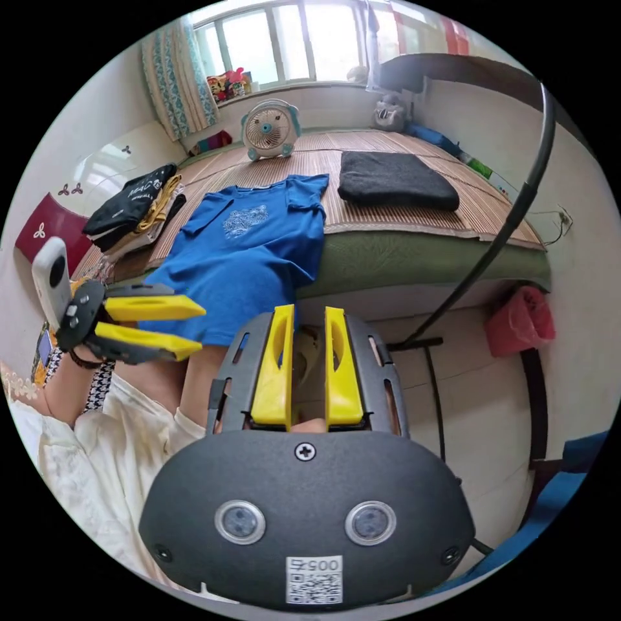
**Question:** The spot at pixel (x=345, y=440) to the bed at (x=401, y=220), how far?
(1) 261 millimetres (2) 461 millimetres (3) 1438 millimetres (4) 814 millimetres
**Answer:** (2)

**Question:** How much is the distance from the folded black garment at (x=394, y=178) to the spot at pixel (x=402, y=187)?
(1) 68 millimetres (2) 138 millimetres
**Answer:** (1)

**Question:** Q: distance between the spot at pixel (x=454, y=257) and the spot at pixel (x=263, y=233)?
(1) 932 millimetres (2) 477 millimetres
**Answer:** (2)

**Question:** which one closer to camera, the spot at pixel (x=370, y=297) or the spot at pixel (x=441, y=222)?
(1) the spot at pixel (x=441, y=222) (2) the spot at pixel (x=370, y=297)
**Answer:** (1)

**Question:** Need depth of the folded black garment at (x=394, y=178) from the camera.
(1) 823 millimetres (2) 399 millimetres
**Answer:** (2)

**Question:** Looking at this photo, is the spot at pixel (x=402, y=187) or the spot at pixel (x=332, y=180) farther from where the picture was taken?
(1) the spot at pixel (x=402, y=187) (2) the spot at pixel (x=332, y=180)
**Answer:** (2)

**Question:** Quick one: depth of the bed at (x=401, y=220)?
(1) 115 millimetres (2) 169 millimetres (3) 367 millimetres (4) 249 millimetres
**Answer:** (3)

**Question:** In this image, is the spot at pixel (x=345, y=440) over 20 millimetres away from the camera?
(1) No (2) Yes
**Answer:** (2)

